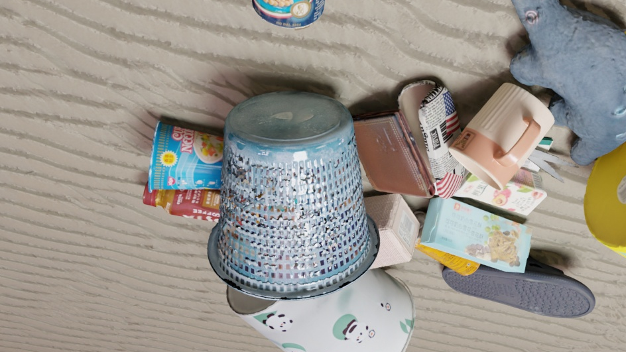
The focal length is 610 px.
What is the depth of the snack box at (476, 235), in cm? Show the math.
Opposite edges: (425, 217), (529, 252)
True size ~ 17.2 cm
Size in the image = sqrt((529 - 425)**2 + (252 - 217)**2) = 110 px
Depth = focal length * true size / size in the image = 610 * 17.2 / 110 = 95.4 cm
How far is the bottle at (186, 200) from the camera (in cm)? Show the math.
Opposite edges: (143, 200), (219, 206)
True size ~ 11.8 cm
Size in the image = sqrt((219 - 143)**2 + (206 - 200)**2) = 76 px
Depth = focal length * true size / size in the image = 610 * 11.8 / 76 = 94.7 cm
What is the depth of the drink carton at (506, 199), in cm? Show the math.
Opposite edges: (467, 175), (545, 198)
True size ~ 11.4 cm
Size in the image = sqrt((545 - 467)**2 + (198 - 175)**2) = 81 px
Depth = focal length * true size / size in the image = 610 * 11.4 / 81 = 85.9 cm
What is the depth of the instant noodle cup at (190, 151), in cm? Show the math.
Opposite edges: (150, 155), (223, 155)
True size ~ 9.9 cm
Size in the image = 223 - 150 = 73 px
Depth = focal length * true size / size in the image = 610 * 9.9 / 73 = 82.7 cm
